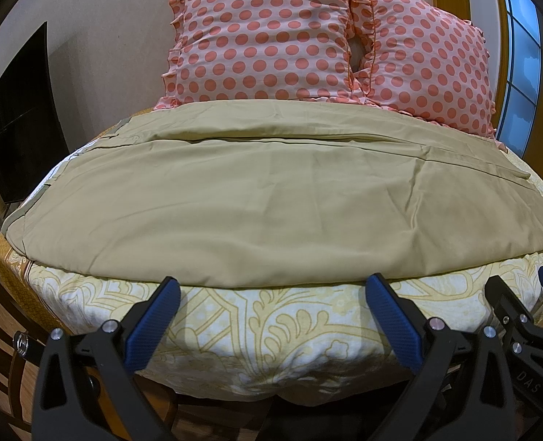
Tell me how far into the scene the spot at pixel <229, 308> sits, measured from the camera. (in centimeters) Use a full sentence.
Along the camera's viewing axis, the spot at pixel <229, 308> is 10.5 centimetres out.
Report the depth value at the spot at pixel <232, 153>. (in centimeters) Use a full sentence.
The scene depth at the spot at pixel <232, 153> is 22.6 centimetres.
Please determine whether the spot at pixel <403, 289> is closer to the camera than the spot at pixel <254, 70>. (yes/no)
Yes.
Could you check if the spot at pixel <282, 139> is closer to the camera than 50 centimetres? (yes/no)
Yes.
